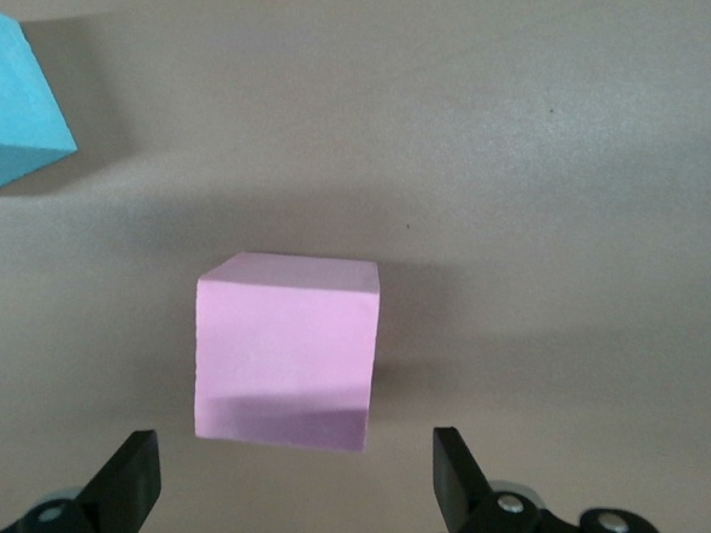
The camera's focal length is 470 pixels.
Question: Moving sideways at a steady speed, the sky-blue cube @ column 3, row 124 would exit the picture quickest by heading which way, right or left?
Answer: Left.

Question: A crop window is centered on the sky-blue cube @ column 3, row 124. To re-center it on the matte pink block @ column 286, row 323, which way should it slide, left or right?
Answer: Right.

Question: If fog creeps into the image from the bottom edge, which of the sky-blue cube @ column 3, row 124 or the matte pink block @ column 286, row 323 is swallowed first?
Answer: The matte pink block.

